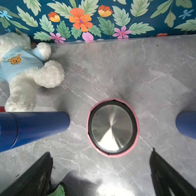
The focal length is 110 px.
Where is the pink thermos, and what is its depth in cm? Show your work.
Location: (113, 127)
Endpoints: (86, 128), (138, 128)
Apparent span = 138 − 86 = 52 px
Physical span ≈ 6.2 cm
Distance = focal length × physical span ÷ apparent span = 110 × 6.2 ÷ 52 = 13.1 cm
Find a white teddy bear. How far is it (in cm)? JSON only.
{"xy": [20, 67], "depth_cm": 33.9}
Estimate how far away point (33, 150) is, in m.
0.391
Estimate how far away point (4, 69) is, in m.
0.341
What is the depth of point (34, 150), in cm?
39.0
